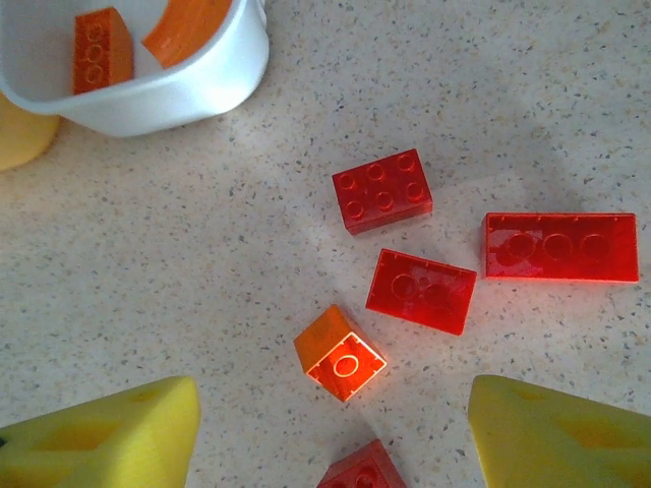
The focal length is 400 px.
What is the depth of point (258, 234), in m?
0.246
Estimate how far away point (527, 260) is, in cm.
18.6
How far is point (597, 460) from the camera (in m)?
0.057
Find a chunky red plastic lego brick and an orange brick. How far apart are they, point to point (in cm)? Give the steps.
Chunky red plastic lego brick: pixel (547, 246), depth ≈ 18.5 cm
Orange brick: pixel (103, 40), depth ≈ 27.3 cm
Gap in the image plane ≈ 29.5 cm
Depth gap = 27.3 − 18.5 = 8.8 cm
Distance = √(gap in the image plane² + depth gap²) = √(29.5² + 8.8²) = 30.8 cm
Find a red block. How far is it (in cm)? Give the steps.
Location: (382, 192)
Edge pixels: (339, 205), (425, 179)
Span in pixels = √((425 − 339)² + (205 − 179)²) = 90 px
True span ≈ 4.7 cm
Distance = focal length × true span / span in pixels = 400 × 4.7 / 90 = 20.9 cm
